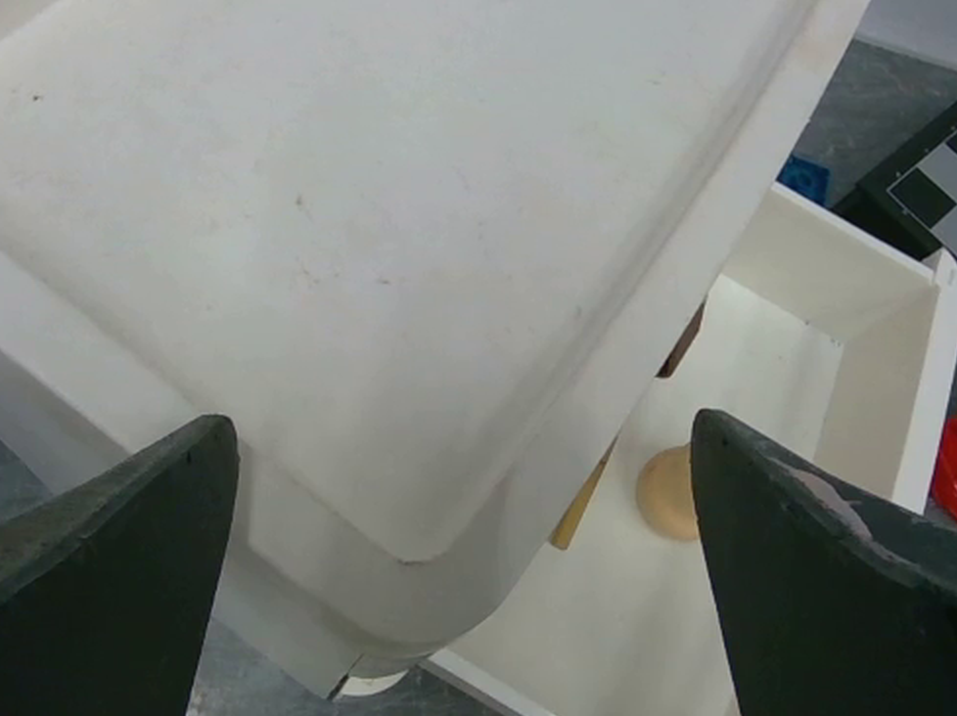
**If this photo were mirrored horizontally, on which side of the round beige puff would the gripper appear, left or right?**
right

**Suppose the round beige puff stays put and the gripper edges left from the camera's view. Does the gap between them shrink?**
no

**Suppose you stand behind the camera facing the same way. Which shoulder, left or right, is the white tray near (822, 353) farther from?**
left

